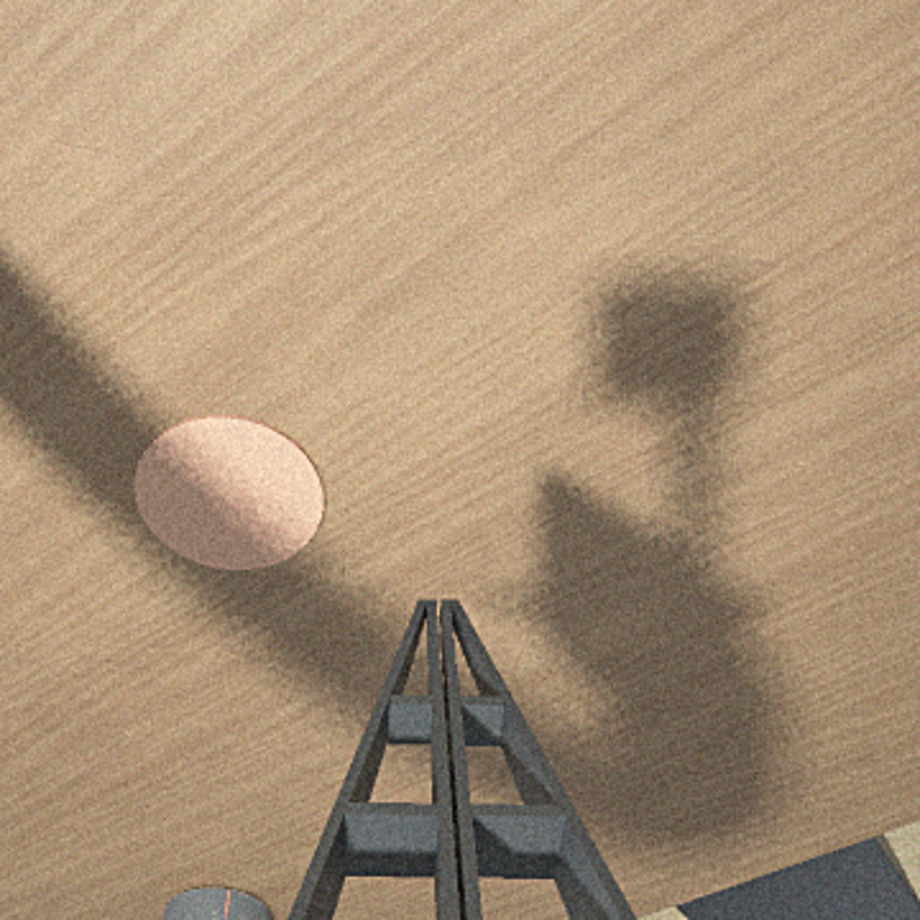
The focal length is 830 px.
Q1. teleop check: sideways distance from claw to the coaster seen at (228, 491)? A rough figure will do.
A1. 4 inches to the left

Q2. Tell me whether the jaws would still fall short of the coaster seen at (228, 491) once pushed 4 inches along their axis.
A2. yes

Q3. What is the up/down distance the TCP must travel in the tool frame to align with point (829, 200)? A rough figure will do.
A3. 1 inch up

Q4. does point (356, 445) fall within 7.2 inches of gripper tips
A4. no

